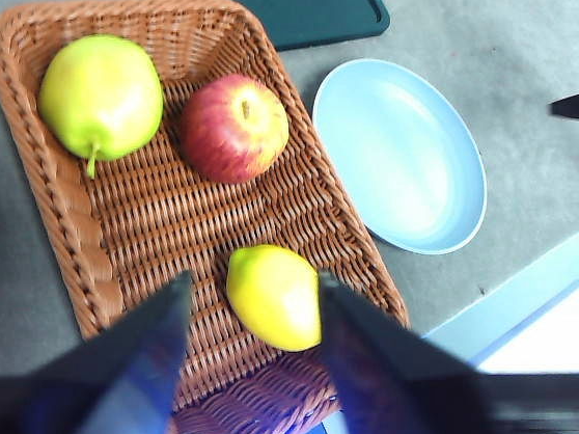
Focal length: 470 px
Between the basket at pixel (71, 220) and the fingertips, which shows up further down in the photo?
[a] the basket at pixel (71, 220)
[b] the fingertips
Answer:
b
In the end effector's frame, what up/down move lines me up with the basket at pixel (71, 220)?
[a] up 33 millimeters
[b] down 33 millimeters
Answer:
b
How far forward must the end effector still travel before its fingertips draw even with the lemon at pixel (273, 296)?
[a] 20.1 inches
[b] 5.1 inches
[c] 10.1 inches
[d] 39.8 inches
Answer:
b
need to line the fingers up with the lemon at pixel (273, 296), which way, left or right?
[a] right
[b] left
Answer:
a
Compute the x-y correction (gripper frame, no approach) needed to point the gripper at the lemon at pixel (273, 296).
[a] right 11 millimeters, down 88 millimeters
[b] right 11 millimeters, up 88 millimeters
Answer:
a
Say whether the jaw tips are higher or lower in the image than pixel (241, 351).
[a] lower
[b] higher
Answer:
b
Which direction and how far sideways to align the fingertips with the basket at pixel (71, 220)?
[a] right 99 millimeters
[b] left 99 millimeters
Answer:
b
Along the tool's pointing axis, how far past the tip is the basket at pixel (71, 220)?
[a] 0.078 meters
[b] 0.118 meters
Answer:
b
